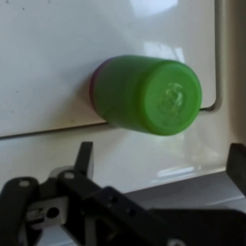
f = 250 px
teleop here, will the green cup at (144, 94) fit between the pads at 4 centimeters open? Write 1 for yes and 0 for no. 0
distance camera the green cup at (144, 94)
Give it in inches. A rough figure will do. Approximately 7 inches.
